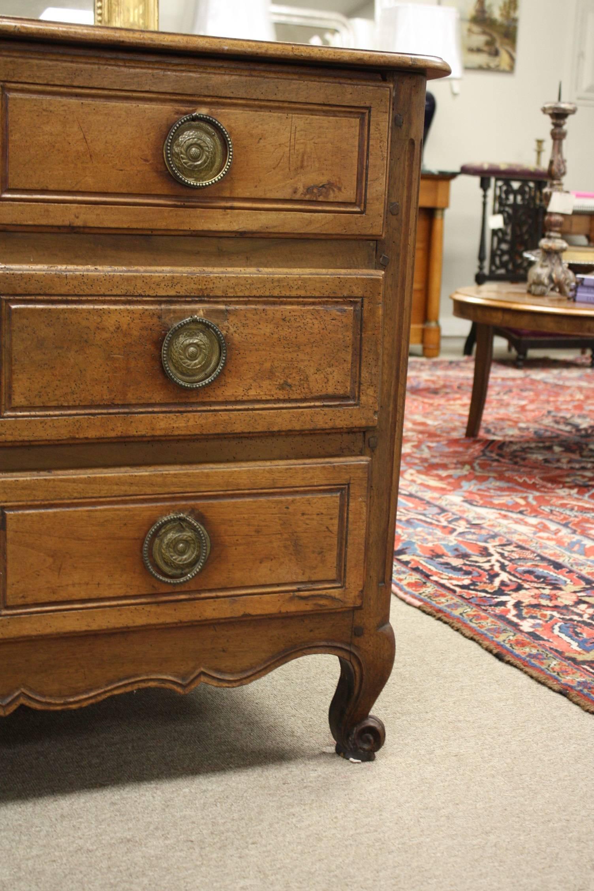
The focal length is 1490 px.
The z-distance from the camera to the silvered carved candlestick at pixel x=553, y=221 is 447.5 cm.
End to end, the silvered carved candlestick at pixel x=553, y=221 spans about 57.5 cm.
